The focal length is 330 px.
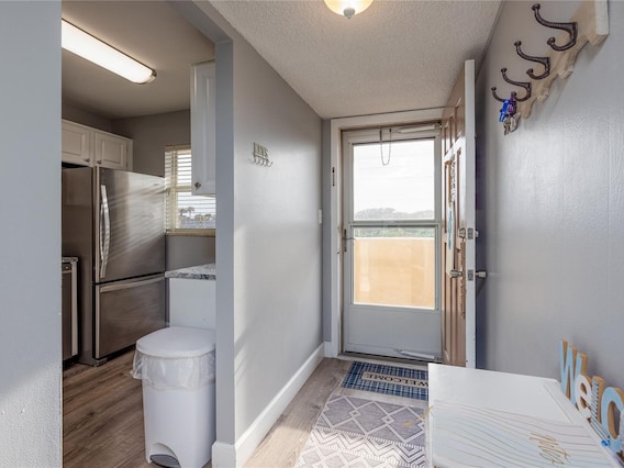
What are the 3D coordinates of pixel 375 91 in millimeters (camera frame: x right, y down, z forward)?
(454, -1019, 2332)

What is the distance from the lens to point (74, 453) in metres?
1.75

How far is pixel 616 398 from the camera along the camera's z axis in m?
0.55

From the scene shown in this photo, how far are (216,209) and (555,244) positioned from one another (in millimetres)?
1364

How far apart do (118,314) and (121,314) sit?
1.3 inches

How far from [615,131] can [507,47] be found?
976 millimetres

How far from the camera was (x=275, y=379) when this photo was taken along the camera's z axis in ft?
6.77

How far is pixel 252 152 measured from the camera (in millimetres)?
1755

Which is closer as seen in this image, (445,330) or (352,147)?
(445,330)

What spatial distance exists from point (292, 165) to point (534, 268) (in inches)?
65.0

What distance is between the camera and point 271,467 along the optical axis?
1645mm

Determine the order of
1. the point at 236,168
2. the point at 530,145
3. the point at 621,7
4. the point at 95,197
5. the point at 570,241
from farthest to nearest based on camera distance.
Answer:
1. the point at 95,197
2. the point at 236,168
3. the point at 530,145
4. the point at 570,241
5. the point at 621,7

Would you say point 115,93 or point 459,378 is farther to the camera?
point 115,93

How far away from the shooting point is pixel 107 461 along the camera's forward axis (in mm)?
1689

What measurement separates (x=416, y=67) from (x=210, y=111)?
1250mm

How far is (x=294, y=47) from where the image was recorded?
1761 millimetres

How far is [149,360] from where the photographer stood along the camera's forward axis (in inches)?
63.4

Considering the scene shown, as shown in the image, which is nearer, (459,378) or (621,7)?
(621,7)

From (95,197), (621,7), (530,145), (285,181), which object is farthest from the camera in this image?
(95,197)

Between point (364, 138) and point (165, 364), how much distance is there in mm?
2411

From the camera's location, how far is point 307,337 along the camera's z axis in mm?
2649

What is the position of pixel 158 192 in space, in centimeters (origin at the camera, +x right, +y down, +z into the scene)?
(-155, -42, 333)

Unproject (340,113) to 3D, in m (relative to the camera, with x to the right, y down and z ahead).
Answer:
(0.25, -1.04, 2.83)
